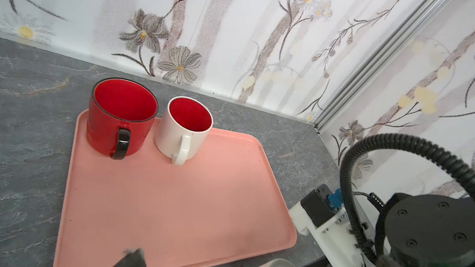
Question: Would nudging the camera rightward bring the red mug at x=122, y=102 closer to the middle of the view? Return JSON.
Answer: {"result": "no"}

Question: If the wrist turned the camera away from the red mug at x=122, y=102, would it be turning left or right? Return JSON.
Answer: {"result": "right"}

